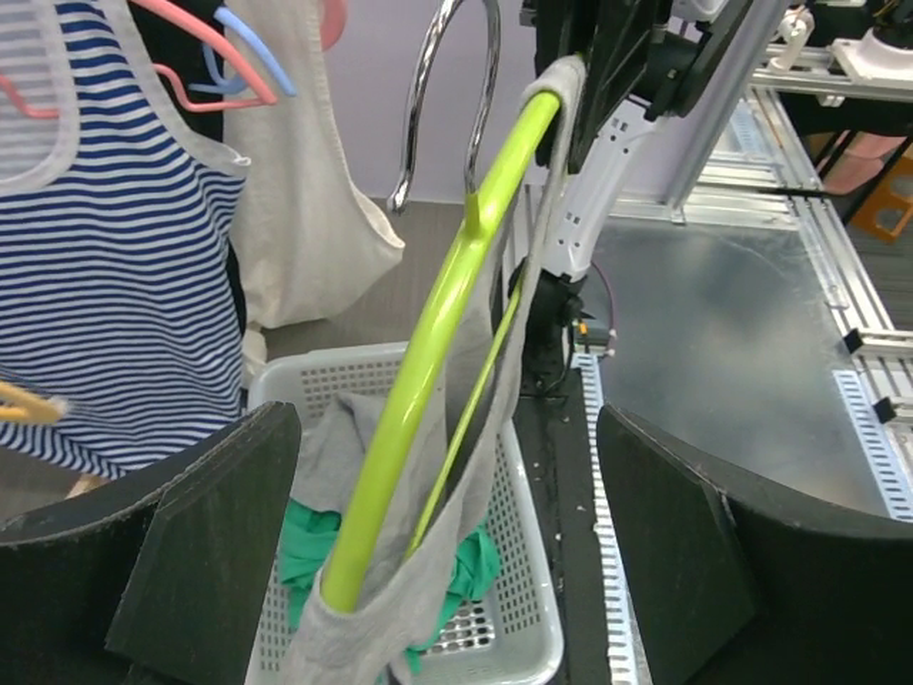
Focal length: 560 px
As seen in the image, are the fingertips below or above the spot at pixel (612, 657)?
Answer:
The fingertips appear above the spot at pixel (612, 657) in the image.
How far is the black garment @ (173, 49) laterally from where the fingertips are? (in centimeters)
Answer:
Looks like 17.7 centimeters to the left.
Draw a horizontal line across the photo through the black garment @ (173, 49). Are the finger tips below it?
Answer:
Yes.
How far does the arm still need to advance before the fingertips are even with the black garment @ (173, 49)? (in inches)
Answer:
11.6 inches along the approach axis.
